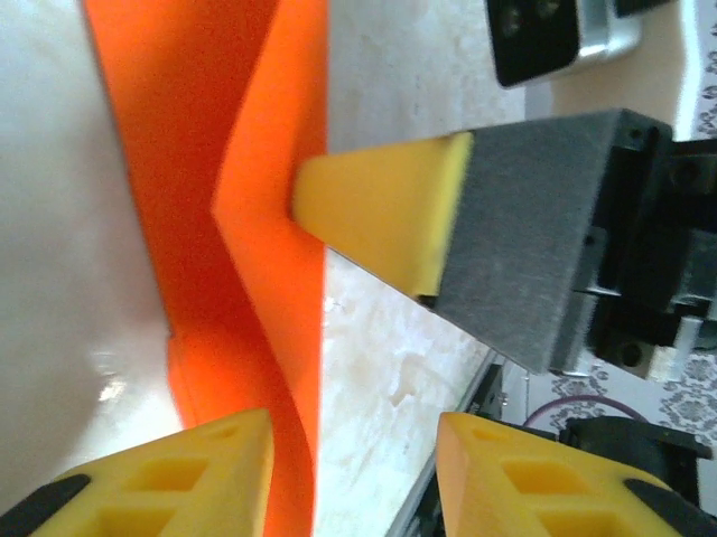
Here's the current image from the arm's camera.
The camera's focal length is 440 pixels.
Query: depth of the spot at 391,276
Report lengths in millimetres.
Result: ~91 millimetres
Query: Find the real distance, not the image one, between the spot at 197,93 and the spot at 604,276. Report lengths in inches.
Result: ~4.3 inches
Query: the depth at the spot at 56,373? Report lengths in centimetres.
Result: ~8.6 centimetres
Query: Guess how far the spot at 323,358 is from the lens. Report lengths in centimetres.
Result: ~16.8 centimetres
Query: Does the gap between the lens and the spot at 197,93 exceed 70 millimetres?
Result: yes
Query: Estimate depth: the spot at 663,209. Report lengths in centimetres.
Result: ~10.6 centimetres
